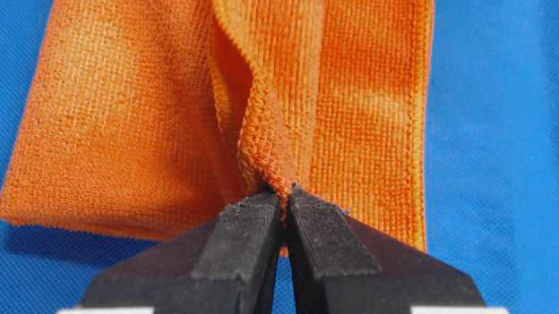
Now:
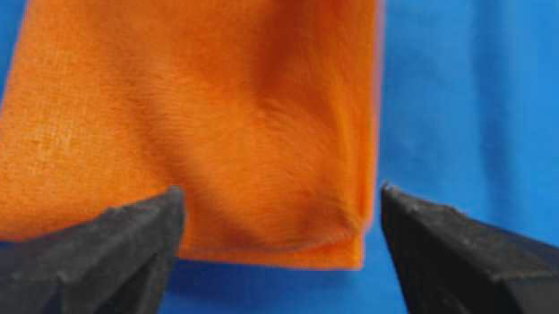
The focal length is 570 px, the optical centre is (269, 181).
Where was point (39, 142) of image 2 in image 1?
[74, 118]
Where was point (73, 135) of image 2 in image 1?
[111, 112]
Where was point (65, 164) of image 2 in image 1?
[102, 143]
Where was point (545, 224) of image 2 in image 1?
out of view
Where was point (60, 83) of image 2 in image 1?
[97, 56]
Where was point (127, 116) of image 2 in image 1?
[169, 94]
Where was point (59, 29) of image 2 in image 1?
out of view
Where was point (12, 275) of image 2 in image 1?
on the gripper
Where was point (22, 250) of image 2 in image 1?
on the gripper
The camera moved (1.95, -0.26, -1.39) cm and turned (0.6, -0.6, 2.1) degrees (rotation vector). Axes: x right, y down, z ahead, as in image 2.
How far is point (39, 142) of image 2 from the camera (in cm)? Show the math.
In image 1: (74, 118)
Lens distortion: small
Corrected for the turn = (74, 118) rotated by (-0.6, 0.6, -2.1) degrees = (79, 131)
Parallax in x = 79 − 39 = 40 px
Pixels from centre = 79 − 269 = -190 px
Depth = (focal length × move right − pixels from centre × move ahead) ÷ parallax = (570 × 1.95 − (-190) × (-1.39)) ÷ 40 = (1111.5 − 264.1) ÷ 40 = 847.4 ÷ 40 = 21.2 cm
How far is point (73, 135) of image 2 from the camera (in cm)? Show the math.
In image 1: (111, 112)
Lens distortion: small
Corrected for the turn = (111, 112) rotated by (-0.6, 0.6, -2.1) degrees = (115, 124)
Parallax in x = 115 − 73 = 42 px
Pixels from centre = 115 − 269 = -154 px
Depth = (focal length × move right − pixels from centre × move ahead) ÷ parallax = (570 × 1.95 − (-154) × (-1.39)) ÷ 42 = (1111.5 − 214.06) ÷ 42 = 897.44 ÷ 42 = 21.4 cm
